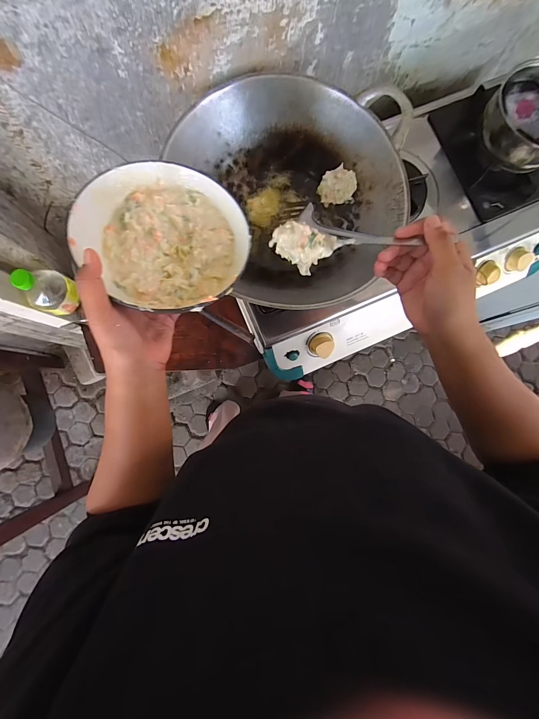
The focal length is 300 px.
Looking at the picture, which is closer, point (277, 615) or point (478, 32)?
point (277, 615)

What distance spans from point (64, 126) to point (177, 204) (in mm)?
305

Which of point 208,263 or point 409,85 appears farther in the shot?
point 409,85

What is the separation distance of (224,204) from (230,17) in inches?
11.78

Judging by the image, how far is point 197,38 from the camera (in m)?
0.419

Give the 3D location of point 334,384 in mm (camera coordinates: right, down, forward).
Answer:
(327, 124, 1512)

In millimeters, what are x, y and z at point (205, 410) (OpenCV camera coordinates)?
(-310, 248, 1451)

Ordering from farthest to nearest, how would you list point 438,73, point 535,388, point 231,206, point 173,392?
point 535,388, point 173,392, point 438,73, point 231,206

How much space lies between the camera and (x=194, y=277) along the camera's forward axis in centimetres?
32.4

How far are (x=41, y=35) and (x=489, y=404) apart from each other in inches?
26.44

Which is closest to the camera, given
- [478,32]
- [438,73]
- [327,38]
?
[327,38]

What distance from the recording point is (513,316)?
4.531ft

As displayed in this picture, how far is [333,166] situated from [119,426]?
53.9 cm

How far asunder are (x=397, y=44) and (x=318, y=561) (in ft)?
2.771

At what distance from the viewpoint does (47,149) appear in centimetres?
48.8

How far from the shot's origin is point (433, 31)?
1.800ft

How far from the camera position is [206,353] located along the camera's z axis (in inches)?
29.14

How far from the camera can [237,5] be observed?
398mm

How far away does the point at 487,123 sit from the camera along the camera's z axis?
56.4 centimetres

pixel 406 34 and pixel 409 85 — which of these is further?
pixel 409 85

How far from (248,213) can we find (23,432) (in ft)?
3.282

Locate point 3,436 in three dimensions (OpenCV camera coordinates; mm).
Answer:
(-830, 240, 938)

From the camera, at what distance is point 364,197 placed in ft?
1.716
